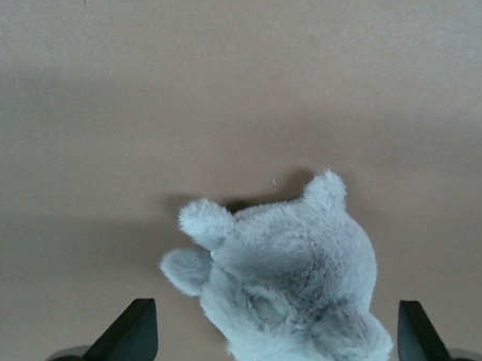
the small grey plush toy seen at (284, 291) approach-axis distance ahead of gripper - 1.9 centimetres.
